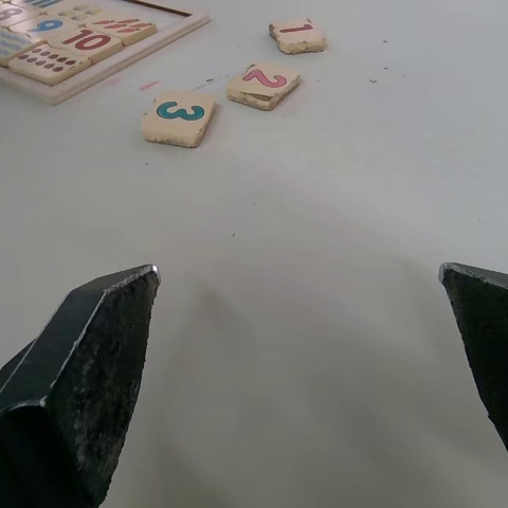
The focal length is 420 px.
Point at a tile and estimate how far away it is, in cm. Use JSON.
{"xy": [179, 116], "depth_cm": 18.1}
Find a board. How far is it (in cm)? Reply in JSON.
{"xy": [188, 21], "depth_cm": 25.7}
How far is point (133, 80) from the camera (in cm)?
21.1
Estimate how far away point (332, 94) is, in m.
0.202
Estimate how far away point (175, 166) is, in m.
0.164
